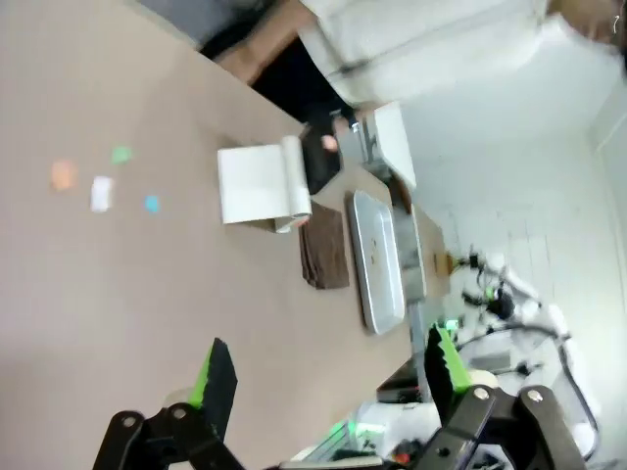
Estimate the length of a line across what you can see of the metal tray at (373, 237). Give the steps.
True size ≈ 36.5 cm
Edge pixels: (366, 194), (388, 330)
Size in the image = √((388 - 366)² + (330 - 194)²) = 138 px
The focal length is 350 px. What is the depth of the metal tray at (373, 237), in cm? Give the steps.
Depth = focal length × true size / size in the image = 350 × 36.5 / 138 = 92.6 cm
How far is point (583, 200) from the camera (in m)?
3.350
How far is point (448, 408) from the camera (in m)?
0.103
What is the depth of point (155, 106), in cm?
35.7
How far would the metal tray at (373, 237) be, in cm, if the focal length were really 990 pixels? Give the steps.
Depth = focal length × true size / size in the image = 990 × 36.5 / 138 = 261.8 cm
